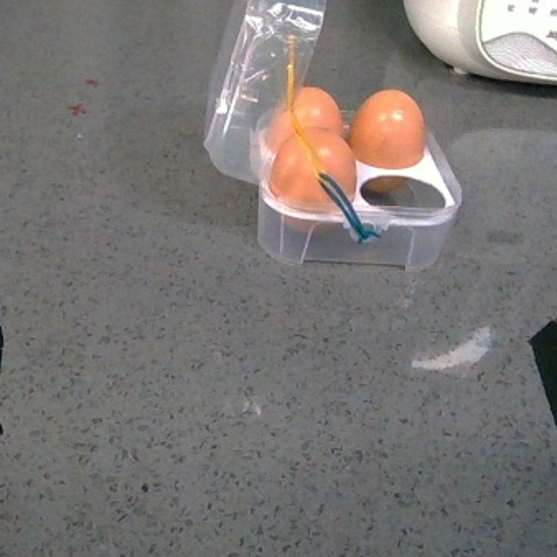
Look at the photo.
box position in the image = (x=360, y=231)
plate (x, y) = not in view
